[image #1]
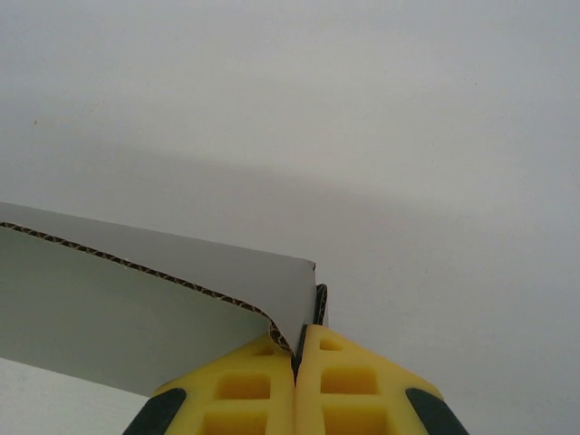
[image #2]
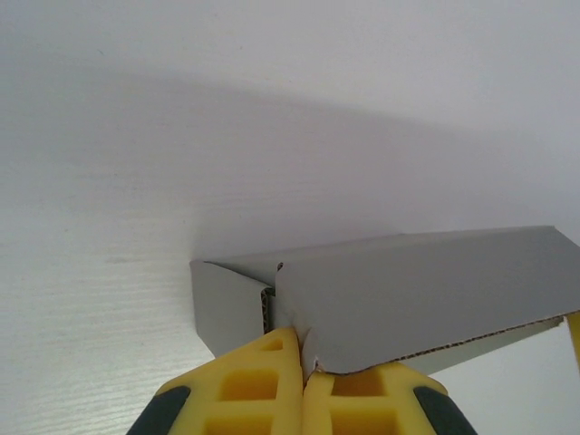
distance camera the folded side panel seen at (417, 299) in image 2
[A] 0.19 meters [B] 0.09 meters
B
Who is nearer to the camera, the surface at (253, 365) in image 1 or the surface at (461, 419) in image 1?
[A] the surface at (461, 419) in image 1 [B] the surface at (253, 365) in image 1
B
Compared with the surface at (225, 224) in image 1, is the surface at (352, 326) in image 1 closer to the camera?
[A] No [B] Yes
B
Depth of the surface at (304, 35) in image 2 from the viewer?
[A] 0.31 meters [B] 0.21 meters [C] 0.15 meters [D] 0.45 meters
B
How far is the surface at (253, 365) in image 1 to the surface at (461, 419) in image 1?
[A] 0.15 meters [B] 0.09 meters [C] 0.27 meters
A
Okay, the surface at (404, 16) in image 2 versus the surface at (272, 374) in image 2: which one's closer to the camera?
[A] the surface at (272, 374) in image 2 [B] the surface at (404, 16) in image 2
A
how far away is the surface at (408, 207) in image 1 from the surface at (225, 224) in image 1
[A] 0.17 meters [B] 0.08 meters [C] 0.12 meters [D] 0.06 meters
C
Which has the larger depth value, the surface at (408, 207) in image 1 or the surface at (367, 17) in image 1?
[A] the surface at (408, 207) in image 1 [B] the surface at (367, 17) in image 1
B
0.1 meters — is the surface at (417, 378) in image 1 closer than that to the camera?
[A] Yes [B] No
A
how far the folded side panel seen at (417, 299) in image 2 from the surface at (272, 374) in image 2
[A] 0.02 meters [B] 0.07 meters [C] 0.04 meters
C
